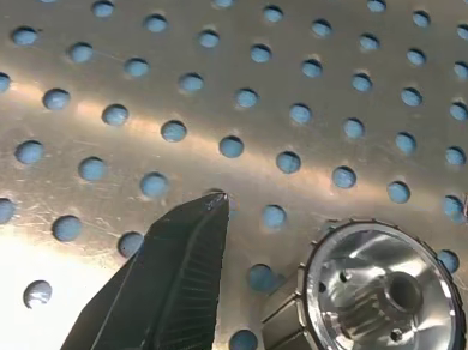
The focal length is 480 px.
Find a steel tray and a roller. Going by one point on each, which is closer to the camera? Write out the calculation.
Steel tray: at (275, 47), depth ≈ 16.6 cm
Roller: at (367, 317), depth ≈ 9.7 cm
Depths: 9.7 < 16.6
Closer to the camera: roller
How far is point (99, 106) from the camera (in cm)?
14.4
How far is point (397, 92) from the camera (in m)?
0.169
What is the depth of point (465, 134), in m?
0.167
